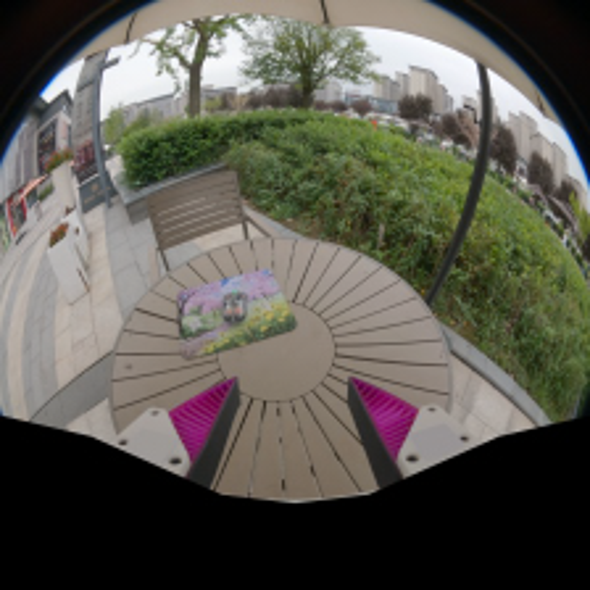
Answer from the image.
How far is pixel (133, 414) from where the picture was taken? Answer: 33.1 centimetres
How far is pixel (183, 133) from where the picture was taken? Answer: 244.6 centimetres
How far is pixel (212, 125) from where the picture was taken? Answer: 268.6 centimetres
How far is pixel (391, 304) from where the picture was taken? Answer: 58.0 centimetres
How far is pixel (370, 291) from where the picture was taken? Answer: 61.1 centimetres
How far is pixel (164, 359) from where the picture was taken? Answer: 43.6 centimetres
